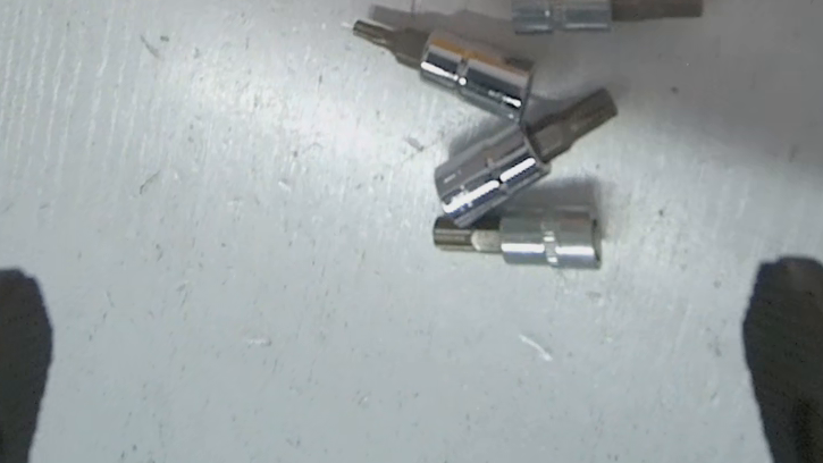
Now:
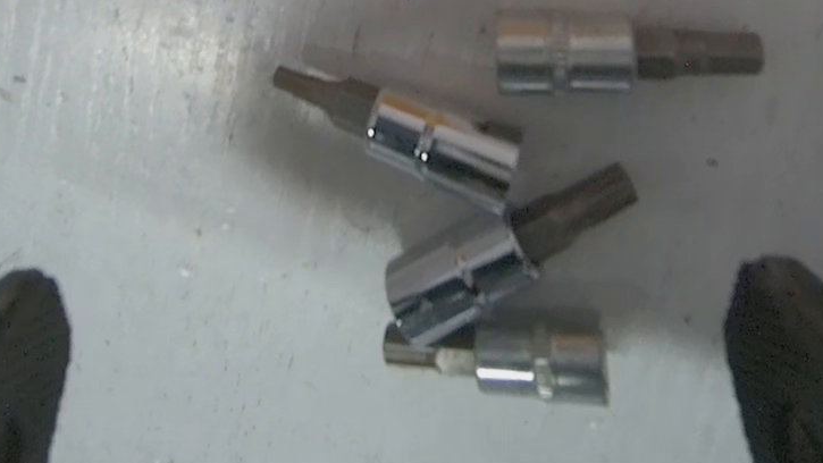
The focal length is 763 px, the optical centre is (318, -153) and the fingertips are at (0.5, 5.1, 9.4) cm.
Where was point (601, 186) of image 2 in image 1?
[592, 106]
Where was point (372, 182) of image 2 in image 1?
[425, 105]
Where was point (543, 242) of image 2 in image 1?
[549, 145]
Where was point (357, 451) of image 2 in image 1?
[413, 326]
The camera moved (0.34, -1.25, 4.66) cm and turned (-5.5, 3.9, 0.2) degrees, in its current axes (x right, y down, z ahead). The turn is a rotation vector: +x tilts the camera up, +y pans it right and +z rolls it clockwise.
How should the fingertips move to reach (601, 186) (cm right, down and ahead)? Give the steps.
In image 1: (592, 106)
Lens distortion: small
With the camera's turn undone = (592, 106) rotated by (5.5, -3.9, -0.2) degrees = (529, 21)
Shift in y = 21 − 186 = -165 px
Pixels from centre = 21 − (-153) = 174 px
Depth = (focal length × move down − pixels from centre × move ahead) ÷ shift = (763 × (-1.25) − 174 × 4.66) ÷ (-165) = (-953.75 − 810.84) ÷ (-165) = -1764.59 ÷ (-165) = 10.7 cm
Right of the camera ≈ 4.0 cm
Down from the camera ≈ 4.4 cm
Offset = (right, down, depth) − fingertips = (4.0, 4.4, 10.7) − (0.5, 5.1, 9.4) = (3.5, -0.7, 1.3) cm
Is that point where the fingertips would close? maybe
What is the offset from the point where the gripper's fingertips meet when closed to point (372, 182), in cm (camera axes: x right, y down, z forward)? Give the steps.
In image 1: (425, 105)
Lens distortion: small
With the camera's turn undone = (425, 105) rotated by (5.5, -3.9, -0.2) degrees = (371, 24)
Shift in y = 24 − 182 = -158 px
Pixels from centre = 24 − (-153) = 177 px
Depth = (focal length × move down − pixels from centre × move ahead) ÷ shift = (763 × (-1.25) − 177 × 4.66) ÷ (-158) = (-953.75 − 824.82) ÷ (-158) = -1778.57 ÷ (-158) = 11.3 cm
Right of the camera ≈ 0.8 cm
Down from the camera ≈ 4.6 cm
Offset = (right, down, depth) − fingertips = (0.8, 4.6, 11.3) − (0.5, 5.1, 9.4) = (0.3, -0.5, 1.9) cm
Is that point where the fingertips would close? no
